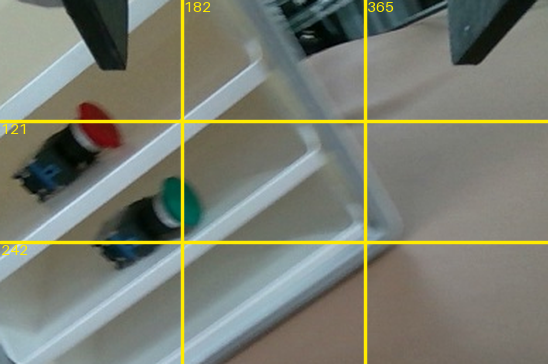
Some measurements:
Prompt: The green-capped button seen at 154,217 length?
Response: ~0.071 m

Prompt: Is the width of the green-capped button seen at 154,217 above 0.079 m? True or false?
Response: False

